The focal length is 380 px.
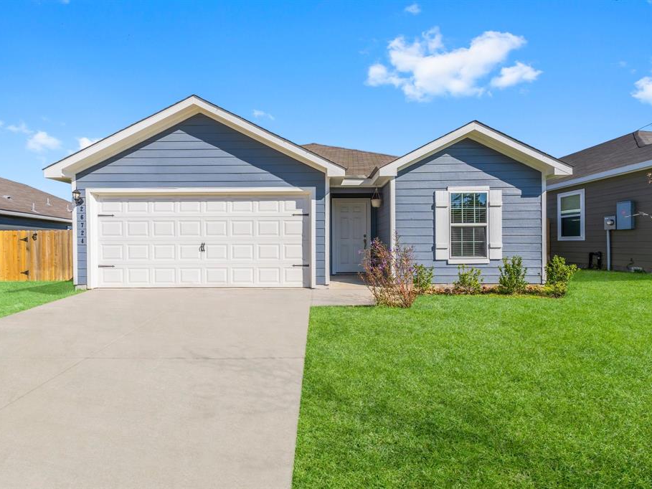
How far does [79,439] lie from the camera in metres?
2.45

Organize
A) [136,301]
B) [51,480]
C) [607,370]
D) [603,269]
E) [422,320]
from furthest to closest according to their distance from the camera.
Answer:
[603,269], [136,301], [422,320], [607,370], [51,480]

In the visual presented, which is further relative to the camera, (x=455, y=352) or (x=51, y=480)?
(x=455, y=352)

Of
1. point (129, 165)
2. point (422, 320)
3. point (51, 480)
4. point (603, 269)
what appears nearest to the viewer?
point (51, 480)

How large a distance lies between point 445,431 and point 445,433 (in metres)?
0.03

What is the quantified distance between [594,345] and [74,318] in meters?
7.04

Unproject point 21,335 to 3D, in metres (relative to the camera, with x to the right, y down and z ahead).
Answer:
(-3.98, 1.19, 4.87)

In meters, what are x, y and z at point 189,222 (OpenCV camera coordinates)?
(-3.12, -0.50, 8.62)

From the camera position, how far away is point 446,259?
8.96 m

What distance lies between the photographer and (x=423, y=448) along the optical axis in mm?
2292

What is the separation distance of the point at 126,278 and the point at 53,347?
4.45 meters

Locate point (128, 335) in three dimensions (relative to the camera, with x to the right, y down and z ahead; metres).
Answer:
(-2.58, 1.19, 4.90)

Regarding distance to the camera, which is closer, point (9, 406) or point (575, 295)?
point (9, 406)

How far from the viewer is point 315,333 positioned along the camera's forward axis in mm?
4838

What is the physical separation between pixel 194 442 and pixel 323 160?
671cm

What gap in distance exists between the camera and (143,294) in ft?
26.0

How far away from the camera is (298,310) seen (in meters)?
6.32

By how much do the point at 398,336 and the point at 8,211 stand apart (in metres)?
13.3

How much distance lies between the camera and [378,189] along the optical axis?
10.4 m

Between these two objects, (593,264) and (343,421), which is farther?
(593,264)

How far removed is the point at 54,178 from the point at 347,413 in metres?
8.92

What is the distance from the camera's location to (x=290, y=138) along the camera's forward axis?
838 cm

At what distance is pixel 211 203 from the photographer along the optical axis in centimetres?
866
